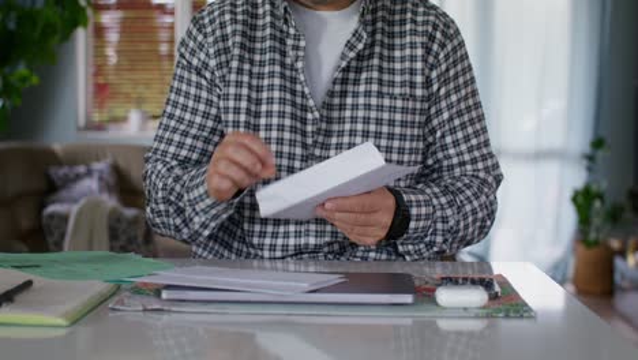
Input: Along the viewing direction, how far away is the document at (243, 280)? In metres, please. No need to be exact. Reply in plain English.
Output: 1.8 m, roughly.
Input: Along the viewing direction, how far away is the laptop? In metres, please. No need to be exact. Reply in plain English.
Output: 1.8 m, roughly.
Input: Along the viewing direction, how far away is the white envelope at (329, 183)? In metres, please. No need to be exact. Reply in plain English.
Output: 1.8 m, roughly.
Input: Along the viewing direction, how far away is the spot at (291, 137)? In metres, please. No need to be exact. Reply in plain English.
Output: 2.4 m, roughly.
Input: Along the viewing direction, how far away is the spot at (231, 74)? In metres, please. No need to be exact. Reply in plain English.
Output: 2.4 m, roughly.
